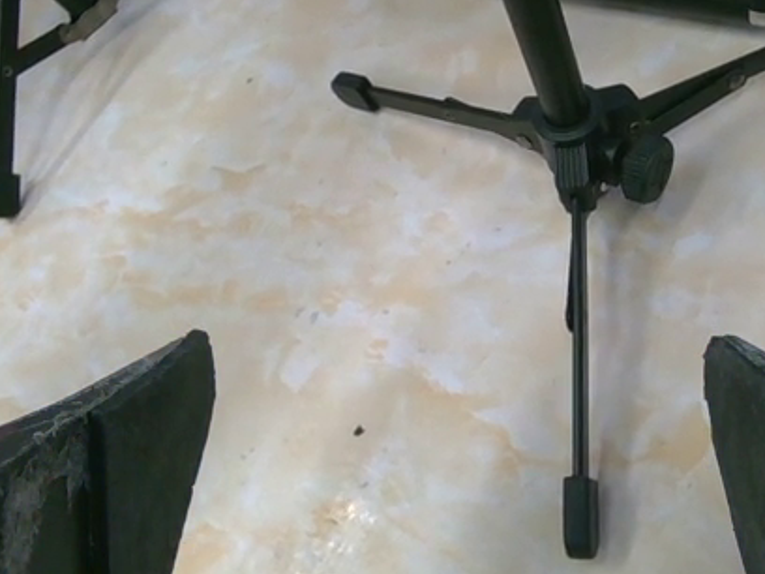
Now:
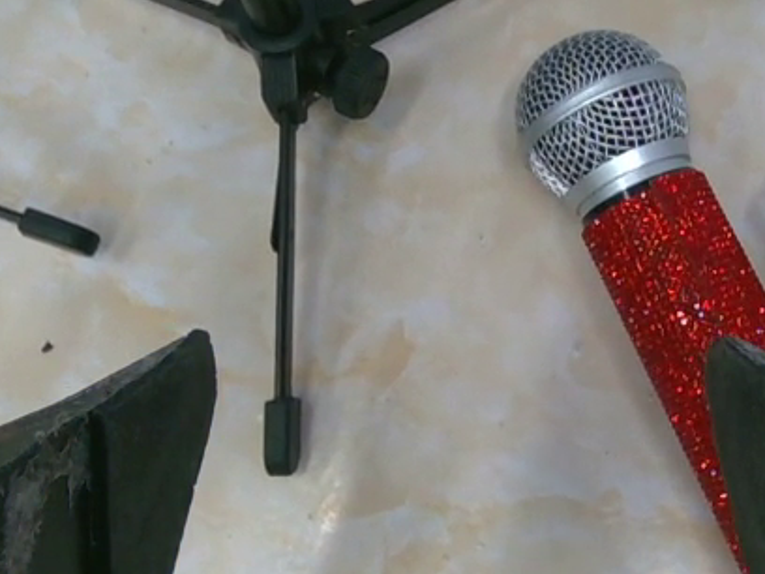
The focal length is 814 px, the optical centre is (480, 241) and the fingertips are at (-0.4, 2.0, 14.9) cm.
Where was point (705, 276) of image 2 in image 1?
out of view
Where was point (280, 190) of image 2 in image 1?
[573, 271]
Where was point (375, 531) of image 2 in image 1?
out of view
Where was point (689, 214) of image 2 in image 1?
out of view
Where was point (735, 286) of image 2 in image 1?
out of view
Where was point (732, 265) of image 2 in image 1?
out of view
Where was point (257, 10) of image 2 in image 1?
[551, 103]
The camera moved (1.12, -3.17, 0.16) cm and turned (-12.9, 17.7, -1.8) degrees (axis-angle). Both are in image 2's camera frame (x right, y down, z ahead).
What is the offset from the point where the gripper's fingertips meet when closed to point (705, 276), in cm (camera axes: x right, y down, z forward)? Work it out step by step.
Same point in image 1: out of view, so can't triangulate
Depth by eye ≈ 21.2 cm
Right of the camera = (x − centre x) × depth / focal length = (705 − 480) × 21.2 / 814 = 5.9 cm
Down from the camera = (y − centre y) × depth / focal length = (276 − 241) × 21.2 / 814 = 0.9 cm
Offset = (right, down, depth) − fingertips = (5.9, 0.9, 21.2) − (-0.4, 2.0, 14.9) = (6.3, -1.1, 6.3) cm
If I closed now, would that point be between the fingertips? no
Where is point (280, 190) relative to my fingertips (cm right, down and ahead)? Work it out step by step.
Same point in image 1: (573, 271)
Lens distortion: small
Corrected for the turn = (573, 271) rotated by (12.9, -17.7, 1.8) degrees = (319, 83)
Shift in y = 83 − 190 = -107 px
Pixels from centre = 83 − 241 = -158 px
Depth = (focal length × move down − pixels from centre × move ahead) / shift = (814 × (-3.17) − (-158) × 0.16) / (-107) = (-2580.38 − (-25.28)) / (-107) = -2555.1 / (-107) = 23.9 cm
Right of the camera = (x − centre x) × depth / focal length = (280 − 480) × 23.9 / 814 = -5.9 cm
Down from the camera = (y − centre y) × depth / focal length = (190 − 241) × 23.9 / 814 = -1.5 cm
Offset = (right, down, depth) − fingertips = (-5.9, -1.5, 23.9) − (-0.4, 2.0, 14.9) = (-5.5, -3.5, 9.0) cm
If I closed now, would that point be between the fingertips? no
